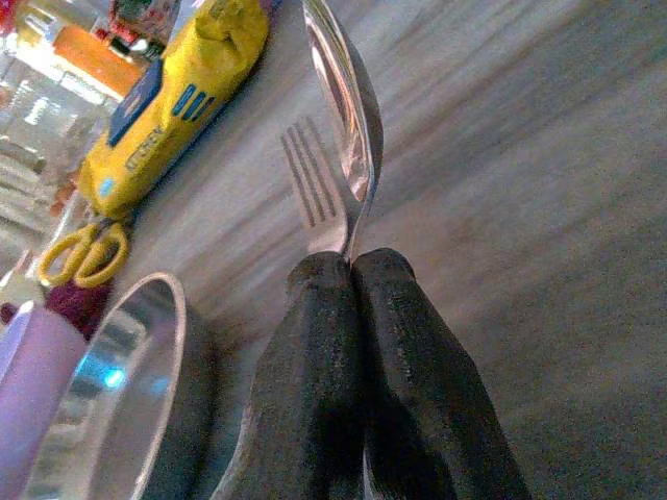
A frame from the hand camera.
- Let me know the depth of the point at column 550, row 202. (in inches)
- Approximately 3.7 in.
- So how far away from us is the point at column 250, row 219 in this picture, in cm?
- Approximately 21.6 cm.
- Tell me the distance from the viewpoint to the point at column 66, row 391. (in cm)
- Approximately 24.2 cm.
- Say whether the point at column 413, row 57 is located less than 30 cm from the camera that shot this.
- Yep.
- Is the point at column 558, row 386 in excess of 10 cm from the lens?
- Nope.
